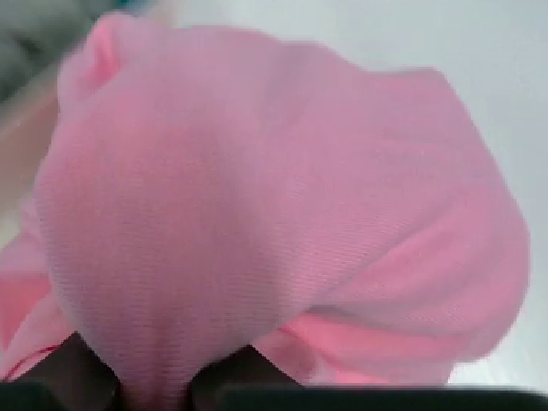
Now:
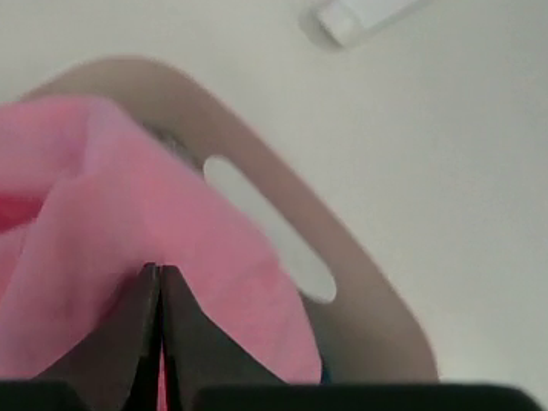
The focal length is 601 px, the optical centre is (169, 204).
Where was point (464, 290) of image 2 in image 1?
out of view
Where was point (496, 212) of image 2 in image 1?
out of view
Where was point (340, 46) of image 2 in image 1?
out of view
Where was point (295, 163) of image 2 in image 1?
out of view
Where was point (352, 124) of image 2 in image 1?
out of view
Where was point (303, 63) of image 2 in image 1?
out of view
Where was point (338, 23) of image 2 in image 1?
out of view
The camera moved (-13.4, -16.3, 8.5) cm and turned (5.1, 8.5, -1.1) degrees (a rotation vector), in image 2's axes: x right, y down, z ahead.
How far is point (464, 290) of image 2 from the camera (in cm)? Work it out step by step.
Same point in image 1: out of view, so can't triangulate
Estimated depth ≈ 35.2 cm
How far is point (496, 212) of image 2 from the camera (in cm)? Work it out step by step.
Same point in image 1: out of view, so can't triangulate
Estimated depth ≈ 37.1 cm
